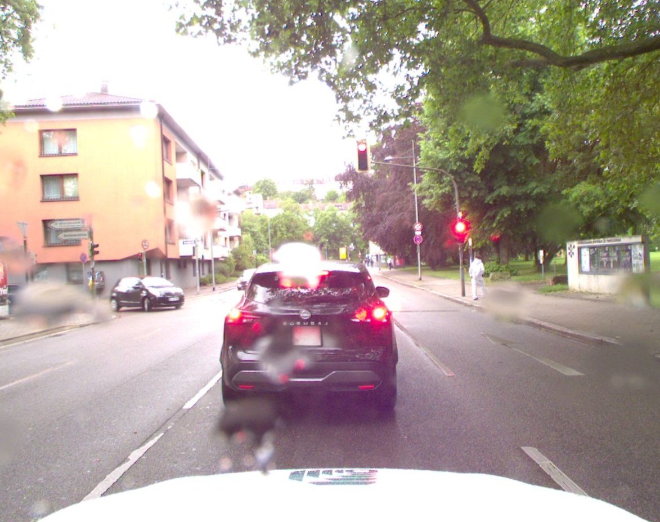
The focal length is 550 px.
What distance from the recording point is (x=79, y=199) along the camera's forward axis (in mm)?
33638

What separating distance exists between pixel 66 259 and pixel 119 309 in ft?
35.9

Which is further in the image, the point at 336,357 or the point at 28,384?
the point at 28,384

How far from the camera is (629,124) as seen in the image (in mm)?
14225

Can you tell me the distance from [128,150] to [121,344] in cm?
2487

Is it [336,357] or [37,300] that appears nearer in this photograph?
[336,357]

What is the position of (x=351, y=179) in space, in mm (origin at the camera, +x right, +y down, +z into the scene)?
(2469, -9292, 63614)

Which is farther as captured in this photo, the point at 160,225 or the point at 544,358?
the point at 160,225

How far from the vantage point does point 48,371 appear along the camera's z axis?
8.98 m

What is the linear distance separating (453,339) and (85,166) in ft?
97.2

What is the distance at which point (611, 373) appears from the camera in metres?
7.42

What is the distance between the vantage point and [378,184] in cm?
6368

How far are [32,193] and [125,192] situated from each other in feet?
18.6

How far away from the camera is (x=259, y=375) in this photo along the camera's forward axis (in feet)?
16.7

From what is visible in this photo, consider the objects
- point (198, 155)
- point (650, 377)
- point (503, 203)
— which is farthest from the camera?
point (198, 155)

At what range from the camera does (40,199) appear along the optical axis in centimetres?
3375

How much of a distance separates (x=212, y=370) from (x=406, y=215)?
38.4 metres

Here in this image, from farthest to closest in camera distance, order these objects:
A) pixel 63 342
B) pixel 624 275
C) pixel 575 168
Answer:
pixel 575 168 → pixel 624 275 → pixel 63 342

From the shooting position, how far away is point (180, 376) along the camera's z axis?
7.76 m

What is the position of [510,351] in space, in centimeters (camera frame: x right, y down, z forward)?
(312, 154, 948)

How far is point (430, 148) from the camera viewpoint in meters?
32.9

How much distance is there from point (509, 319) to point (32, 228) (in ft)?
98.1

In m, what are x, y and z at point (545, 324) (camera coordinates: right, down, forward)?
(5.02, 1.46, 12.77)
